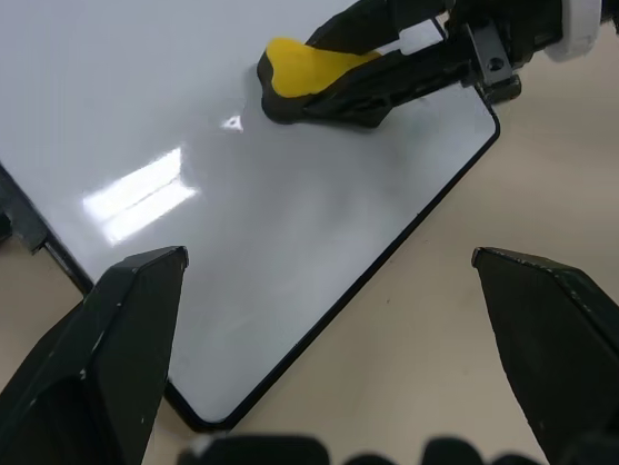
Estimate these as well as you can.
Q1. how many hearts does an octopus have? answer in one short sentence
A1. an octopus has three hearts.

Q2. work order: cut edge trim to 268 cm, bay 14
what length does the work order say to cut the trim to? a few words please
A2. 268 cm

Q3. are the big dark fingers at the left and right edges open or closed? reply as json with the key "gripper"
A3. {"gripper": "open"}

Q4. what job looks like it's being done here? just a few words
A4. wiping a whiteboard

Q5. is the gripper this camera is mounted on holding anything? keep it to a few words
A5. no, nothing between its fingers

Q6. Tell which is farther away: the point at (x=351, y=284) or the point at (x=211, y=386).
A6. the point at (x=351, y=284)

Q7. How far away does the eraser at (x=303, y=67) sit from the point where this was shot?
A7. 21cm

